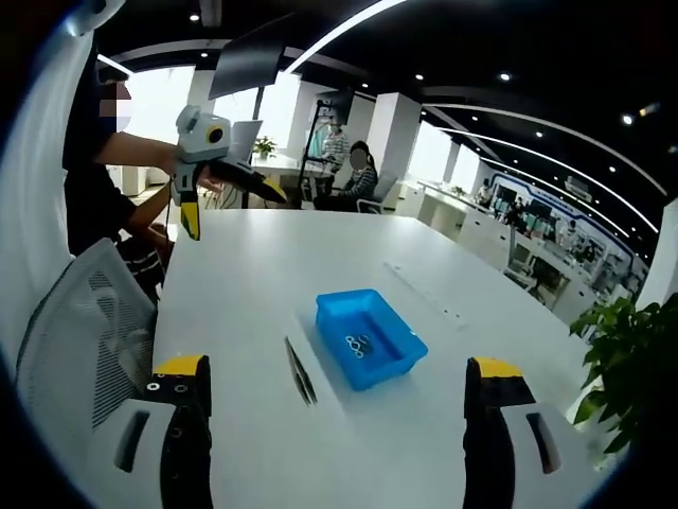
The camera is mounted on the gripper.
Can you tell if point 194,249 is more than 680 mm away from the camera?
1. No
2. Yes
1. No
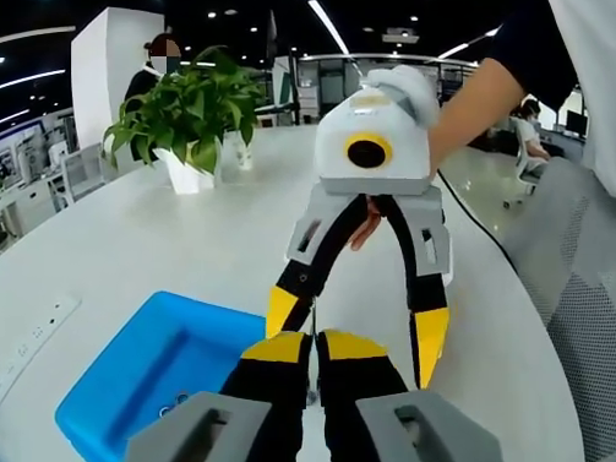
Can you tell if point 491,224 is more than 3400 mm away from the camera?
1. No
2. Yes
1. No
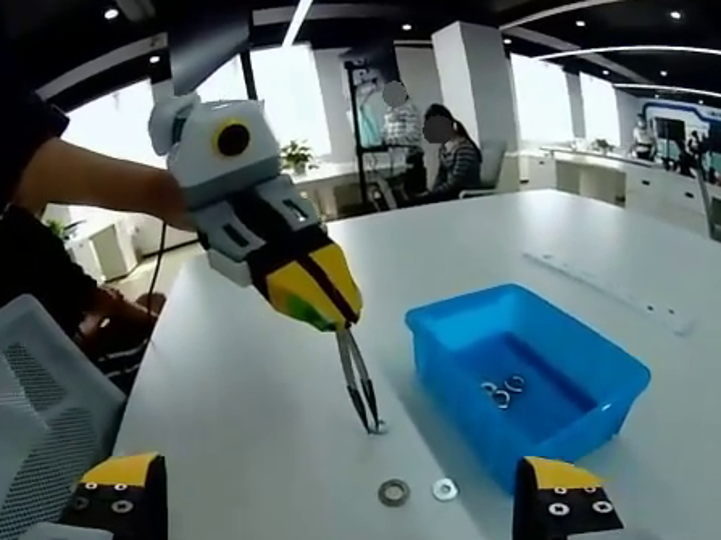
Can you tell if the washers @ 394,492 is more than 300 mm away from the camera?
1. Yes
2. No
2. No
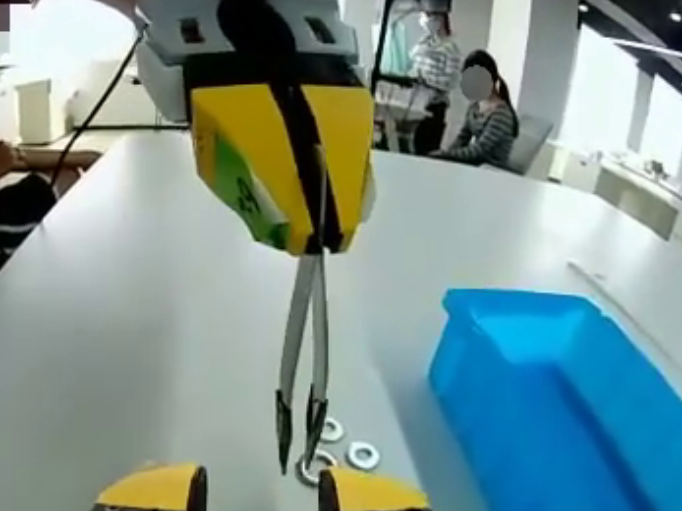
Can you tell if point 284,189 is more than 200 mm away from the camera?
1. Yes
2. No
2. No
